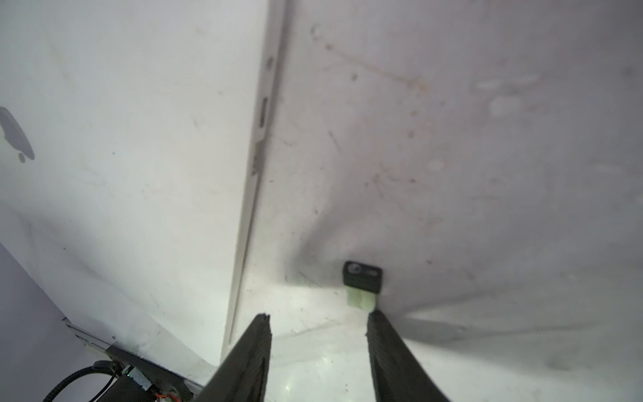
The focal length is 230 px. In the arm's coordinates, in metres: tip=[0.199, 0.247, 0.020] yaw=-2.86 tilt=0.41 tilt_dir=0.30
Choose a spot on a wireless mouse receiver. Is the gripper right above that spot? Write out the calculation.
Wireless mouse receiver: at (362, 283)
Spot straight below the gripper: (327, 304)
Error right in the image ≈ 0.015 m
Error up in the image ≈ 0.022 m
Image right, in the arm's axes = (cos(yaw), sin(yaw)) = (cos(-2.86), sin(-2.86)) = (-0.961, -0.278)
Image up, in the arm's axes = (-sin(yaw), cos(yaw)) = (0.278, -0.961)
Move = error right * image right + error up * image up = 0.015 * (-0.961, -0.278) + 0.022 * (0.278, -0.961) = (-0.008, -0.025) m
Goal = tip + move = (0.199, 0.247) + (-0.008, -0.025) = (0.191, 0.222) m
Distance to move = sqrt((-0.008)^2 + (-0.025)^2) = 0.026 m
Lined up (within 0.02 m)? 0.026 >= 0.02, so no
